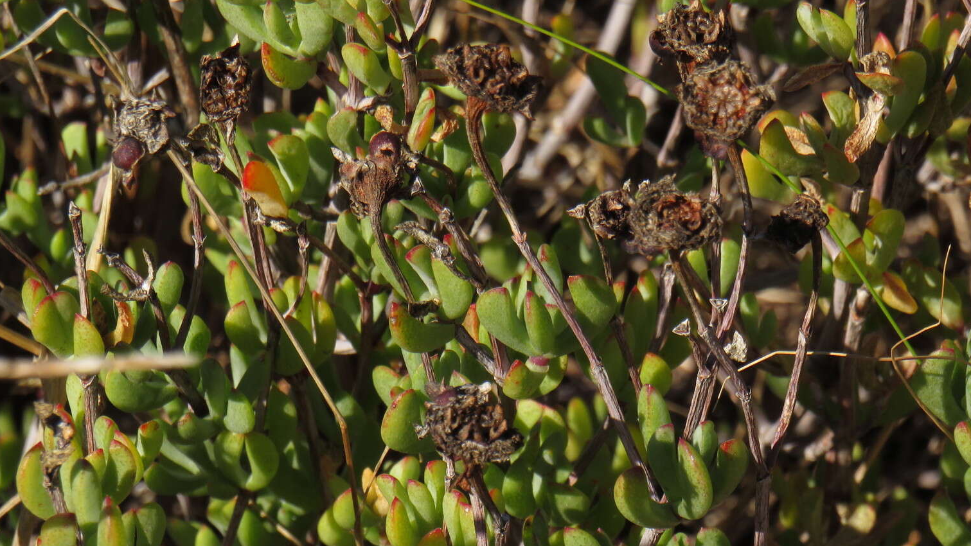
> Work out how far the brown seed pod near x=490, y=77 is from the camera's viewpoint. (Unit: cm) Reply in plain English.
Close to 18.3 centimeters.
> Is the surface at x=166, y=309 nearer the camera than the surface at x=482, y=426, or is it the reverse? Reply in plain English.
It looks like the surface at x=482, y=426 is nearer.
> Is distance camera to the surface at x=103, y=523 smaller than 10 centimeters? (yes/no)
No.
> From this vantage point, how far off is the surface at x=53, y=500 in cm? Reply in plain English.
Close to 19.4 centimeters.
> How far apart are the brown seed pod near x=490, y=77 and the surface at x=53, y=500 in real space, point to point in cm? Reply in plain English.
Around 6.2 centimeters.
